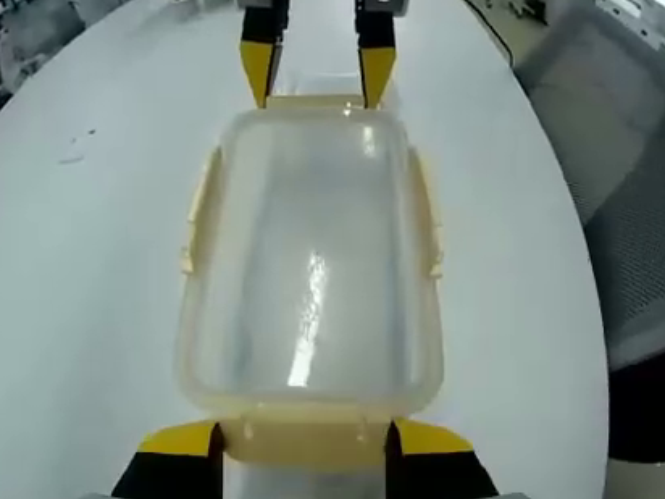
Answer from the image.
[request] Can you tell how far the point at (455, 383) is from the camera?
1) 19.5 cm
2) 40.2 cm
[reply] 1
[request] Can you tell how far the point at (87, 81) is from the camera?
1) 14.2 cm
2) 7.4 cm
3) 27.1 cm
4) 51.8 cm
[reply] 4
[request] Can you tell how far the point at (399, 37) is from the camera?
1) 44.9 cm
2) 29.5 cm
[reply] 1
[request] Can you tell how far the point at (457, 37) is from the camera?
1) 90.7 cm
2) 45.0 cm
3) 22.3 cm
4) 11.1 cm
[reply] 2
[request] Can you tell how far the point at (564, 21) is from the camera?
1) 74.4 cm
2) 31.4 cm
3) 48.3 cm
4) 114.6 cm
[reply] 2
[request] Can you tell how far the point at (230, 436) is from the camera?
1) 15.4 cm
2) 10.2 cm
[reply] 2
